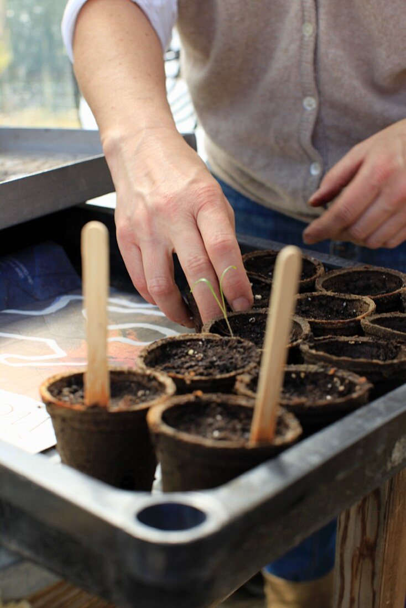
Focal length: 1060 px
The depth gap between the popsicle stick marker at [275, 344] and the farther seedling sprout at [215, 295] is 168 millimetres.
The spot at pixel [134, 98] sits 651 millimetres from the camera.
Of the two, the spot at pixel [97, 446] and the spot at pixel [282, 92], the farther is the spot at pixel [282, 92].
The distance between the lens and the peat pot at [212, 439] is 455 millimetres.
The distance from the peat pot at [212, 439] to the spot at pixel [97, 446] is 59 millimetres.
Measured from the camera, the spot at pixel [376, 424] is 450 millimetres away.
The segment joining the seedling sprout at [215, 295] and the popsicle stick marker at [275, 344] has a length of 171 millimetres.
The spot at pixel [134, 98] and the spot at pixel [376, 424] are 292 millimetres apart.
